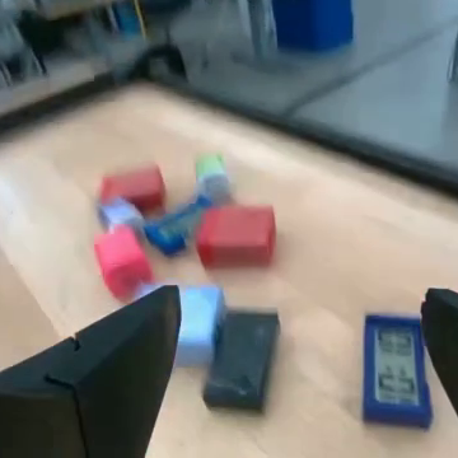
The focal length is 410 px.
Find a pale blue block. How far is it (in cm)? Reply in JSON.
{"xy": [201, 298], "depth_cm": 26.8}
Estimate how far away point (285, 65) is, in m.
2.917
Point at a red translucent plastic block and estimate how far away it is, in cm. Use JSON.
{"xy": [235, 239], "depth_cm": 30.8}
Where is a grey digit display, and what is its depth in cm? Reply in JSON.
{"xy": [397, 382], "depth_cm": 22.2}
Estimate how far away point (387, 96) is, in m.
2.358
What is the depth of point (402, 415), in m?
0.211
